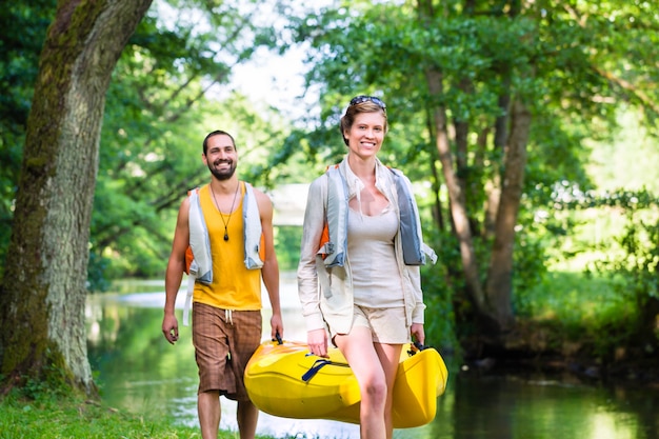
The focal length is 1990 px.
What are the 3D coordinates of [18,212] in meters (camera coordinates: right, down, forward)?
(-2.79, -0.07, 17.89)

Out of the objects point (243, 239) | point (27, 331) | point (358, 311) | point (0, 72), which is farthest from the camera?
point (0, 72)

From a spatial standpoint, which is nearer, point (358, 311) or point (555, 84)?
point (358, 311)

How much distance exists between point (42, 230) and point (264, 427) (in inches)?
188

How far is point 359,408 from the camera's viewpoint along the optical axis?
10.1 m

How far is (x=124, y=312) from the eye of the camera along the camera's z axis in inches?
2215

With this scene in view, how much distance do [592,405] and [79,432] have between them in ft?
47.2

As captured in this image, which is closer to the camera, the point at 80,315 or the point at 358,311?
the point at 358,311

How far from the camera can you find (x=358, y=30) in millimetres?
31391

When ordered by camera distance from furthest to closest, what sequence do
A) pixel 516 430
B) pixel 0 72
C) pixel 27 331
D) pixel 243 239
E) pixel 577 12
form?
1. pixel 577 12
2. pixel 0 72
3. pixel 516 430
4. pixel 27 331
5. pixel 243 239

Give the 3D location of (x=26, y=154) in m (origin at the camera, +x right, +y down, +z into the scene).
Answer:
(-2.73, -0.59, 18.00)

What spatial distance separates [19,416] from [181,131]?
53566 mm

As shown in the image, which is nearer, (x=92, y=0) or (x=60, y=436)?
(x=60, y=436)

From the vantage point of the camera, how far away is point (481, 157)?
3969cm

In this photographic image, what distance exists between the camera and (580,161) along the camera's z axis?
46844 millimetres

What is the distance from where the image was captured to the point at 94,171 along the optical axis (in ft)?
60.4

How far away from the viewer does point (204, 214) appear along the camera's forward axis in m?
11.8

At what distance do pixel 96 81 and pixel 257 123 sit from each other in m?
54.4

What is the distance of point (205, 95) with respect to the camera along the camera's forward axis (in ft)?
236

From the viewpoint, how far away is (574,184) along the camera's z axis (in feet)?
122

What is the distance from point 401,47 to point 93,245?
13304 mm

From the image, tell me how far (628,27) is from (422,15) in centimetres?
398

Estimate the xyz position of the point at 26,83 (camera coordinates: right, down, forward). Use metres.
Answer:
(-4.33, -1.94, 28.53)
